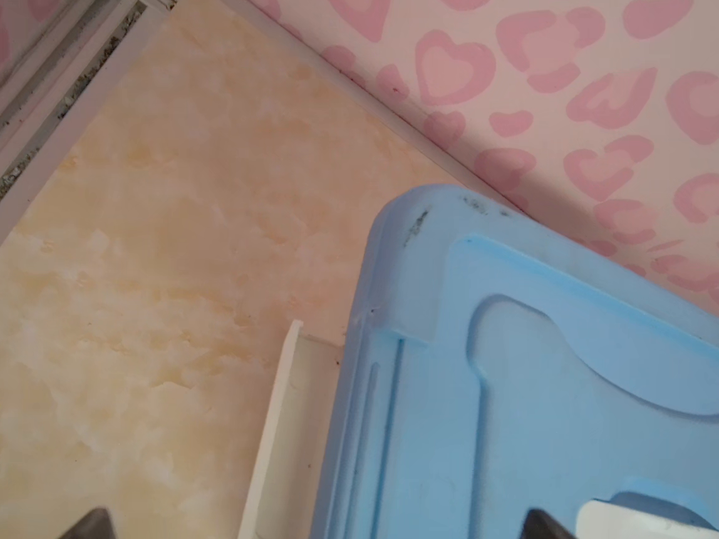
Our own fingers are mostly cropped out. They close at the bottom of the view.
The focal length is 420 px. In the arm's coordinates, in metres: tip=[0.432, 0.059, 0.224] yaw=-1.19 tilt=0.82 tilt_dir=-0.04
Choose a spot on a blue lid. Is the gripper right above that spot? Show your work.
Blue lid: at (535, 383)
Where the gripper would land: (183, 455)
Error right in the picture ≈ 0.118 m
Error up in the picture ≈ 0.036 m
Picture right, in the arm's axes = (cos(yaw), sin(yaw)) = (cos(-1.19), sin(-1.19)) = (0.372, -0.928)
Picture up, in the arm's axes = (-sin(yaw), cos(yaw)) = (0.928, 0.372)
Move = error right × picture right + error up × picture up = 0.118 × (0.372, -0.928) + 0.036 × (0.928, 0.372) = (0.077, -0.096) m
New position = tip + move = (0.432, 0.059) + (0.077, -0.096) = (0.509, -0.037) m
Distance to move = √(0.077² + (-0.096)²) = 0.123 m
Lined up (within 0.02 m)? 0.123 ≥ 0.02, so no
